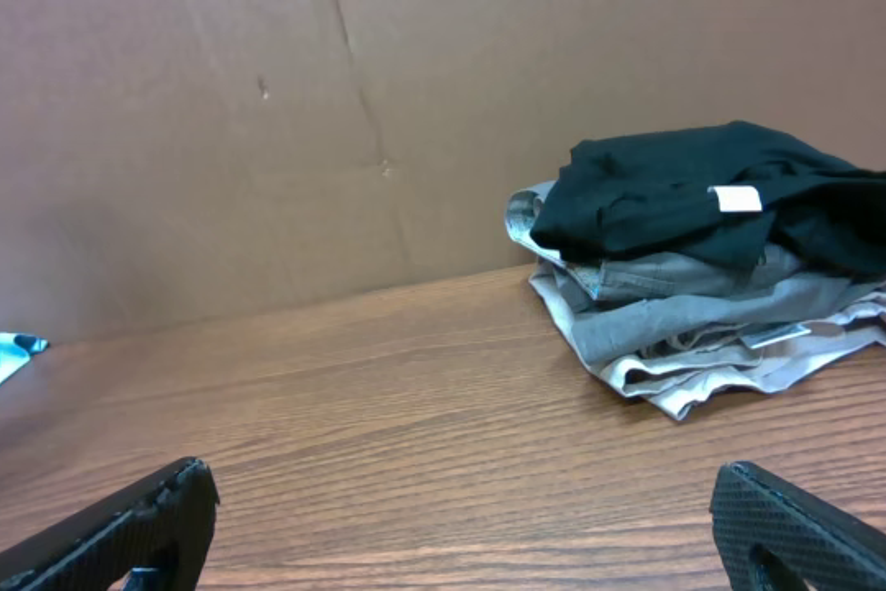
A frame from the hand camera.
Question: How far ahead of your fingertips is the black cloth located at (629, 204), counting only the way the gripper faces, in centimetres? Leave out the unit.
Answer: 29.5

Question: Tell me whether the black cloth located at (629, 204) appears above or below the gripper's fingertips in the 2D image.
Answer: above

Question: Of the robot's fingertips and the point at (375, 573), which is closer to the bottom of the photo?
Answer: the point at (375, 573)

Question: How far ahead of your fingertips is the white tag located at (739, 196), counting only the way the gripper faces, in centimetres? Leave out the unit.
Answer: 27.9

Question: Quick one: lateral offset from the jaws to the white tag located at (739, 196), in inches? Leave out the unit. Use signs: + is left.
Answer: -7.2

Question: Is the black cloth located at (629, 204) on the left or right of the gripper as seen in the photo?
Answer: right

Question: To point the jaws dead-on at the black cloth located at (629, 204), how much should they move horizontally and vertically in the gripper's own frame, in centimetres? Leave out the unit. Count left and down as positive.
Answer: -11.5, 2.7

